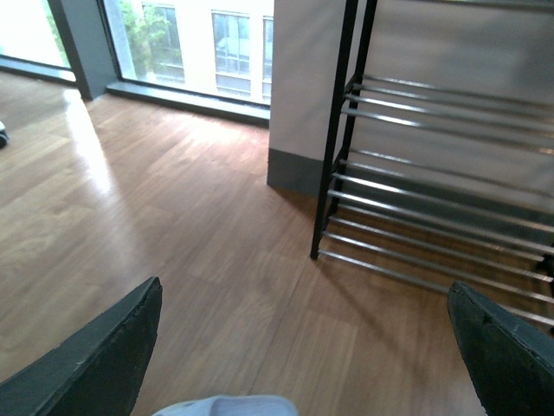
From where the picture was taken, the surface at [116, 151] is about 116.9 cm away.
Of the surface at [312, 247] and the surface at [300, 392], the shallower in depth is the surface at [300, 392].
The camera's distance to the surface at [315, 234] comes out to 76.9 cm.
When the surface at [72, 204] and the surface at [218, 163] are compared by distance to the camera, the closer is the surface at [72, 204].
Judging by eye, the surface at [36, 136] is 123.9 cm from the camera.
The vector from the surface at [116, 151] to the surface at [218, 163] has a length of 36.5 cm.
